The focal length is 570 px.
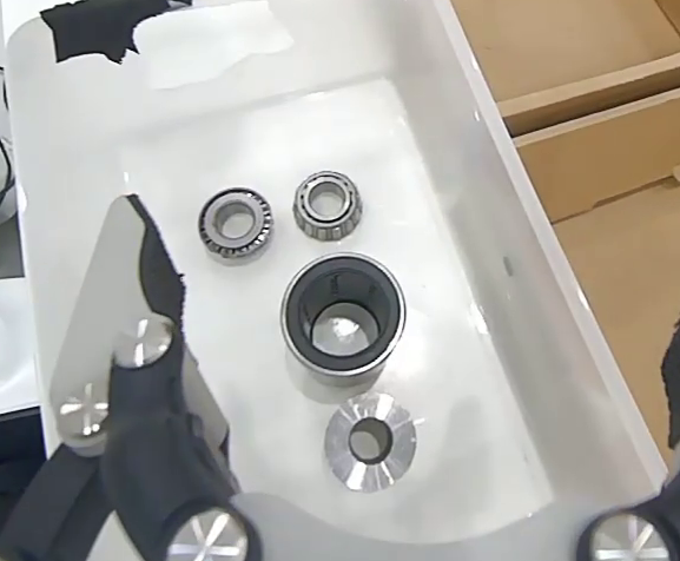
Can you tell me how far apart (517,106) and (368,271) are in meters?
0.110

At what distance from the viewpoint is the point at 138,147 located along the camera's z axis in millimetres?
340

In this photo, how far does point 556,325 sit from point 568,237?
0.104m

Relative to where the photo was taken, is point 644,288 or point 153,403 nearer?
point 153,403

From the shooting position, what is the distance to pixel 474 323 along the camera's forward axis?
1.007 feet

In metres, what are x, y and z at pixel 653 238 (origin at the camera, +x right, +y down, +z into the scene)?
(0.183, -0.021, 0.311)

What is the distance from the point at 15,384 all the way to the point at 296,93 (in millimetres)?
381

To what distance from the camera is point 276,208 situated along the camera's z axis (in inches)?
12.90

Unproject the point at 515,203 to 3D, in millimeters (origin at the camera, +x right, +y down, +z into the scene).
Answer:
(71, -31, 229)

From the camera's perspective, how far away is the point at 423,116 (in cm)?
32.7

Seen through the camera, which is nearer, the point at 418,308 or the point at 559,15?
the point at 418,308

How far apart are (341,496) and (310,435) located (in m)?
0.032

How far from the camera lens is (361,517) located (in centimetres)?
28.9

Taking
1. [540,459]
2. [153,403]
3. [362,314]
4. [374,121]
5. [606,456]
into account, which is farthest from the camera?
[374,121]

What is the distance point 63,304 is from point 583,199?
9.99 inches

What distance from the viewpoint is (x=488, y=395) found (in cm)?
29.9

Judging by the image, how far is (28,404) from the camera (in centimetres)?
55.7

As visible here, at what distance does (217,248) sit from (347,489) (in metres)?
0.134

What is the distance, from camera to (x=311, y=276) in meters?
0.250

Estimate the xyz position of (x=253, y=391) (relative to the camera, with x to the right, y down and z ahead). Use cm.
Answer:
(-4.2, 5.3, 30.5)

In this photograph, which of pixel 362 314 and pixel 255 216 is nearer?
pixel 362 314

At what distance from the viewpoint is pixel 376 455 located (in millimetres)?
273

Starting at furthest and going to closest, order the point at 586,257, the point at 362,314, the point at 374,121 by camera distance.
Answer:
the point at 374,121, the point at 586,257, the point at 362,314
